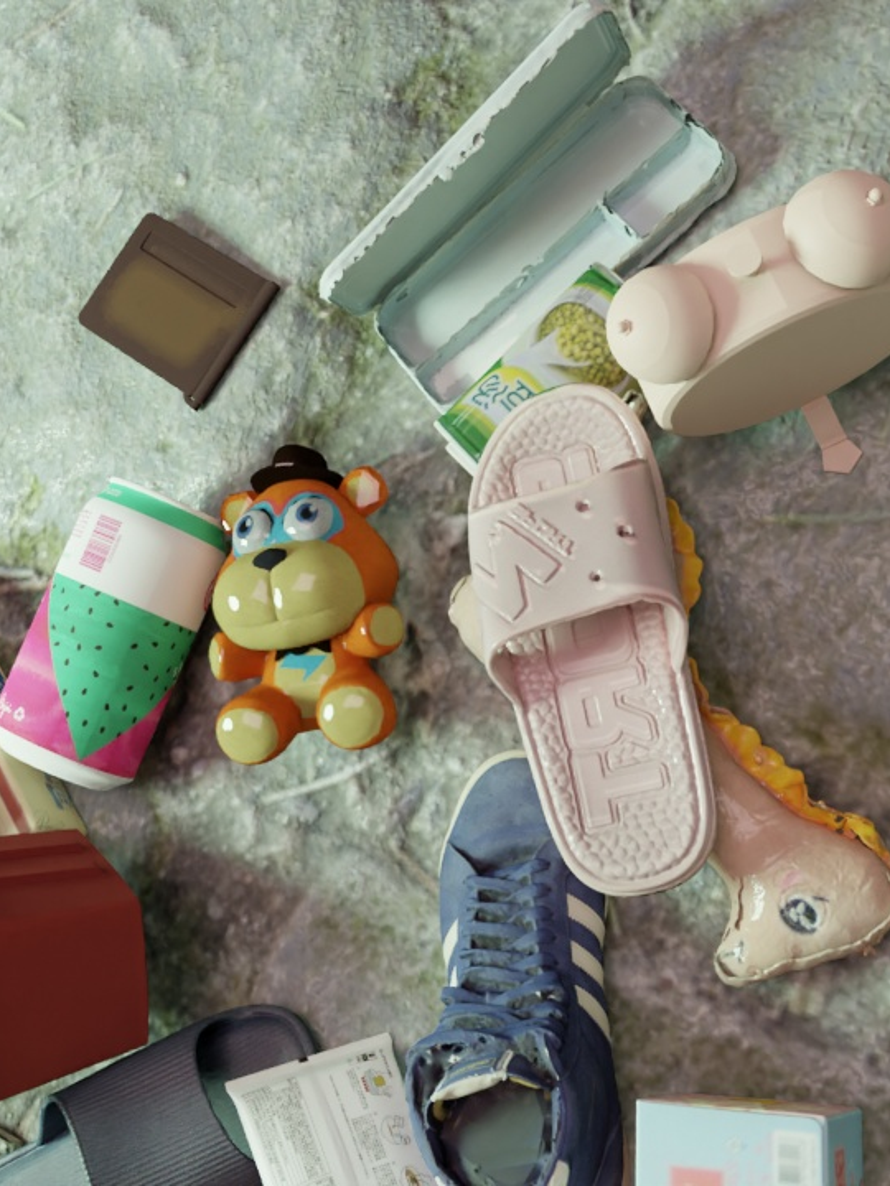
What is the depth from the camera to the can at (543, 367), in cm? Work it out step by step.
Opposite edges: (448, 452), (619, 282)
True span across the line of sight ≈ 12.5 cm
Span in the image = √((619 - 448)² + (452 - 282)²) = 241 px
Focal length ≈ 1510 px
Distance from the camera = focal length × true span / span in the image = 1510 × 12.5 / 241 = 78.3 cm
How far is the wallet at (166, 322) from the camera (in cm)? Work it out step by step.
Opposite edges: (112, 262), (241, 349)
True span across the line of sight ≈ 9.8 cm
Span in the image = √((241 - 112)² + (349 - 262)²) = 156 px
Distance from the camera = focal length × true span / span in the image = 1510 × 9.8 / 156 = 94.9 cm
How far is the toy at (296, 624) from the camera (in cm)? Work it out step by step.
Opposite edges: (284, 444), (282, 751)
True span across the line of sight ≈ 16.6 cm
Span in the image = √((284 - 282)² + (751 - 444)²) = 307 px
Distance from the camera = focal length × true span / span in the image = 1510 × 16.6 / 307 = 81.6 cm
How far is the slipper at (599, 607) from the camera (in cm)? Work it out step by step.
Opposite edges: (531, 397), (625, 895)
True span across the line of sight ≈ 22.8 cm
Span in the image = √((625 - 531)² + (895 - 397)²) = 507 px
Distance from the camera = focal length × true span / span in the image = 1510 × 22.8 / 507 = 67.9 cm
